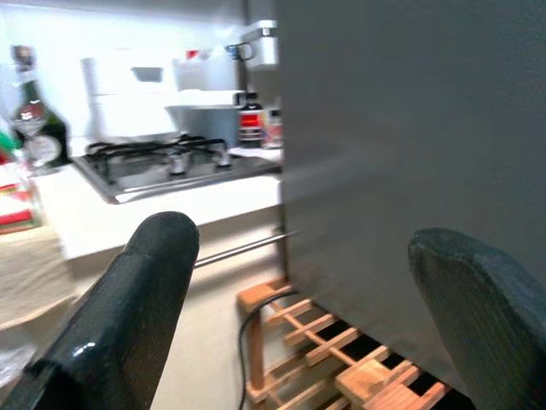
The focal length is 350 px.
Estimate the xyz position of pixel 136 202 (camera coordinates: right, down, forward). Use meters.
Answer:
(-0.192, -0.012, 0.468)

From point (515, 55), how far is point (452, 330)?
229 mm

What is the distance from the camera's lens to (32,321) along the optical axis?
37.7cm

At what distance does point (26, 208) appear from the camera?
0.397 m

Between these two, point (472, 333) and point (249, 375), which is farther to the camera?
point (249, 375)

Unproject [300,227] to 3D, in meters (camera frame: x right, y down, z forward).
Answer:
(0.031, 0.021, 0.460)

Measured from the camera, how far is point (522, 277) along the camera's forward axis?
6.8 cm

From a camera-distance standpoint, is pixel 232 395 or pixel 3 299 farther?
pixel 232 395

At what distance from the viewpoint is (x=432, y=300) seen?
3.49 inches

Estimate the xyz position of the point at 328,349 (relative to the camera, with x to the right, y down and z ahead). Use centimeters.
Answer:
(6.1, 16.5, 41.7)

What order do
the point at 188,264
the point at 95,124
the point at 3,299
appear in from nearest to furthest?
1. the point at 188,264
2. the point at 3,299
3. the point at 95,124

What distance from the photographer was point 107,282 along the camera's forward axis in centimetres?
6.6

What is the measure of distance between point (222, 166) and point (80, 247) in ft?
0.891

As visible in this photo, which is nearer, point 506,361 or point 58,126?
point 506,361

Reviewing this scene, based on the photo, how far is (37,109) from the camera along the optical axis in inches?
27.06

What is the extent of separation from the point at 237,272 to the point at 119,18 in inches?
27.35

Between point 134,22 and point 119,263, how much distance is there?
0.945m

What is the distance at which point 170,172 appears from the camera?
0.553m

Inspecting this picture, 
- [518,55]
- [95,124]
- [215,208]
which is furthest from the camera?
[95,124]

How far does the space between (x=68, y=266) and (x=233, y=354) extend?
11.78 inches

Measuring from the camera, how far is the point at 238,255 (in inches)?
21.13

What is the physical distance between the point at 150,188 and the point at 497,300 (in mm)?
480

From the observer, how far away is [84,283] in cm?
40.7
